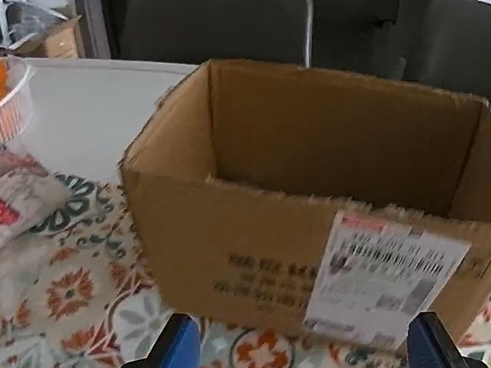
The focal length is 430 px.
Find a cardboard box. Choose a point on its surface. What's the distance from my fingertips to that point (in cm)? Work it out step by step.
Where the fingertips would meet: pixel (306, 329), depth ≈ 12.9 cm
Cardboard box: pixel (252, 165), depth ≈ 40.2 cm
Ahead = object depth − fingertip depth = 40.2 − 12.9 = 27.3 cm
Right of the fingertips ≈ -4.8 cm
Down from the fingertips ≈ -8.1 cm
Total distance = √(ahead² + right² + down²) = √(27.3² + (-4.8)² + (-8.1)²) = 28.9 cm
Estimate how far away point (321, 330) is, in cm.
30.9
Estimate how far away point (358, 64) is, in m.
2.199
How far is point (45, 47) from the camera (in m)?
1.467
